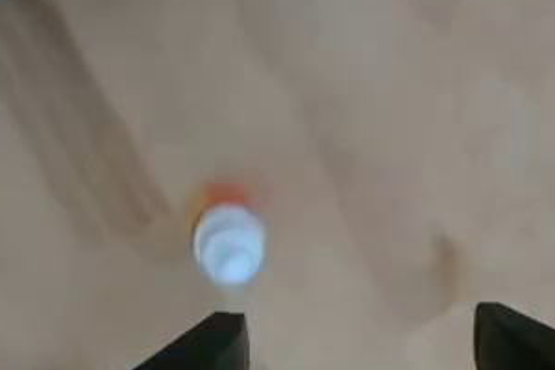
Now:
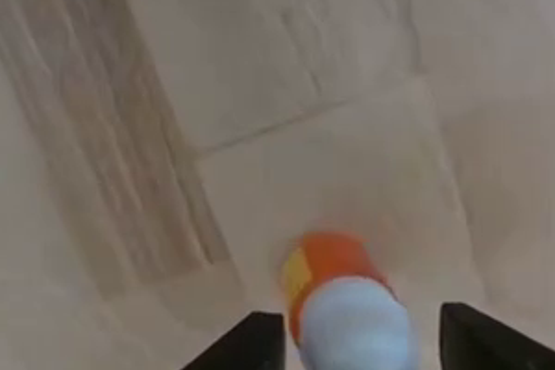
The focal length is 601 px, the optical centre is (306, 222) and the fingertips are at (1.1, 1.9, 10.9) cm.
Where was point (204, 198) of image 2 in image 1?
[150, 175]
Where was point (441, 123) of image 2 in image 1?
[292, 106]
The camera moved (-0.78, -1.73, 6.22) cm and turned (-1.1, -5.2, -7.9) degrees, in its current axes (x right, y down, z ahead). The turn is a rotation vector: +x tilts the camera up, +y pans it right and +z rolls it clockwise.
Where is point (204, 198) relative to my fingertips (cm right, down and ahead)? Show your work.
Same point in image 1: (150, 175)
Lens distortion: small
Corrected for the turn = (150, 175) rotated by (1.1, 5.2, 7.9) degrees = (215, 147)
Parallax in y = 147 - 198 = -51 px
Pixels from centre = 147 - 222 = -75 px
Depth = (focal length · move down - pixels from centre · move ahead) / parallax = (601 · (-1.73) - (-75) · 6.22) / (-51) = (-1039.73 - (-466.5)) / (-51) = -573.23 / (-51) = 11.2 cm
Right of the camera = (x - centre x) · depth / focal length = (204 - 306) · 11.2 / 601 = -1.9 cm
Down from the camera = (y - centre y) · depth / focal length = (198 - 222) · 11.2 / 601 = -0.4 cm
Offset = (right, down, depth) - fingertips = (-1.9, -0.4, 11.2) - (1.1, 1.9, 10.9) = (-3.0, -2.3, 0.3) cm
Is that point where the fingertips would close? no
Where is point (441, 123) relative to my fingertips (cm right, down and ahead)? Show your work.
Same point in image 1: (292, 106)
Lens distortion: small
Corrected for the turn = (292, 106) rotated by (1.1, 5.2, 7.9) degrees = (364, 97)
Parallax in x = 364 - 441 = -77 px
Pixels from centre = 364 - 306 = 58 px
Depth = (focal length · move right - pixels from centre · move ahead) / parallax = (601 · (-0.78) - 58 · 6.22) / (-77) = (-468.78 - 360.76) / (-77) = -829.54 / (-77) = 10.8 cm
Right of the camera = (x - centre x) · depth / focal length = (441 - 306) · 10.8 / 601 = 2.4 cm
Down from the camera = (y - centre y) · depth / focal length = (123 - 222) · 10.8 / 601 = -1.8 cm
Offset = (right, down, depth) - fingertips = (2.4, -1.8, 10.8) - (1.1, 1.9, 10.9) = (1.3, -3.7, -0.1) cm
Is that point where the fingertips would close? no
